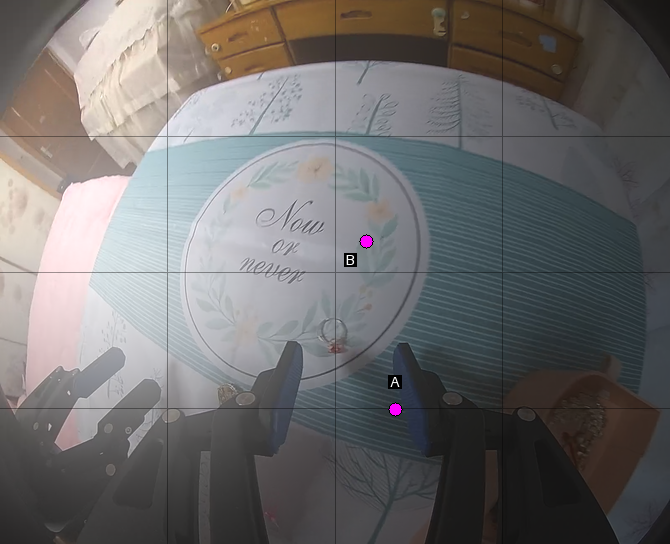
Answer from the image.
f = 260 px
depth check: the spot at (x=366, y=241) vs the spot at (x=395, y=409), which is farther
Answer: the spot at (x=366, y=241)
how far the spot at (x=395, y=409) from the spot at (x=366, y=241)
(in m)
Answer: 0.109 m
